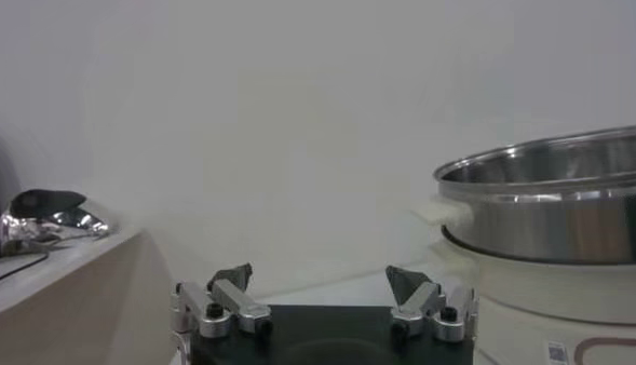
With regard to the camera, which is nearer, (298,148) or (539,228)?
(539,228)

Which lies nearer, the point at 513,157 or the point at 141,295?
the point at 513,157

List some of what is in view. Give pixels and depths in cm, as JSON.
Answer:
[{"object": "steamer", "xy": [566, 218], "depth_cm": 30.1}, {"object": "small square code sticker", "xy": [557, 352], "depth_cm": 33.7}]

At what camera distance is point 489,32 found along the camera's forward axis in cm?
67.5

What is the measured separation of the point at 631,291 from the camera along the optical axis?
29.0 cm

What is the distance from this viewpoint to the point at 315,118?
69.0cm

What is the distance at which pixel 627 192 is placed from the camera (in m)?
0.276

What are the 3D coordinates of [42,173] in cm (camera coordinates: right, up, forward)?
(-55.3, 1.8, 69.1)

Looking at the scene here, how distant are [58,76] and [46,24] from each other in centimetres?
9.6

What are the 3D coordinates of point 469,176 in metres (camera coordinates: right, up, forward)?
(0.217, 0.008, 0.515)

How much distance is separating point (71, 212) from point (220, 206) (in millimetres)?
269

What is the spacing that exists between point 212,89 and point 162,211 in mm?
263

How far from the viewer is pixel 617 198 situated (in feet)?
0.918

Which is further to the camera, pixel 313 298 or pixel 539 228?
pixel 313 298

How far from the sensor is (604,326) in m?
0.309

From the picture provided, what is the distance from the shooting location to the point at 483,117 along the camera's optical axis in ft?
2.280

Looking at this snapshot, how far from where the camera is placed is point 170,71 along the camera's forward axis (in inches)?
26.47

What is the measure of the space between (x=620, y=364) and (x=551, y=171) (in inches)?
10.62
